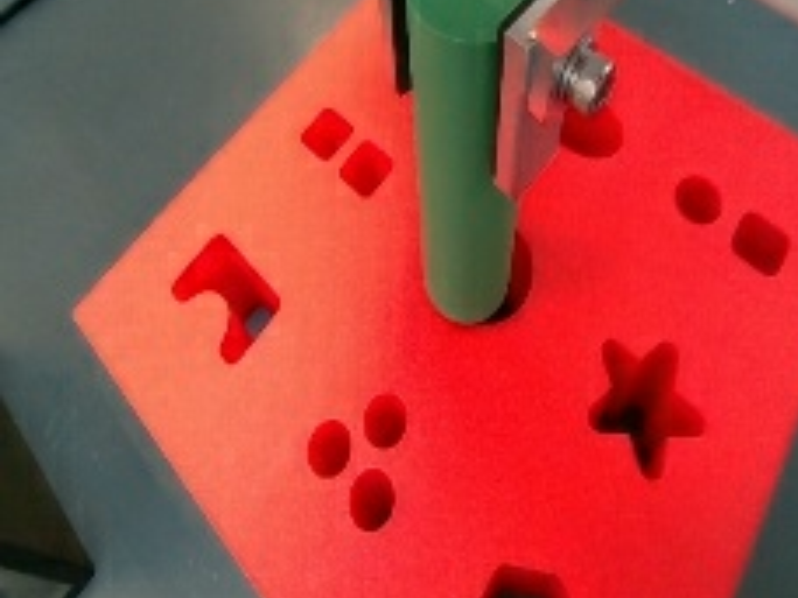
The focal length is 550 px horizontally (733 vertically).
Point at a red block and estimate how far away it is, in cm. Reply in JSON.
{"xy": [614, 449], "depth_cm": 17.8}
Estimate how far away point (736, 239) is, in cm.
22.0
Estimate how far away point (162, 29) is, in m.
0.358
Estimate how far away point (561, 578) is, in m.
0.164
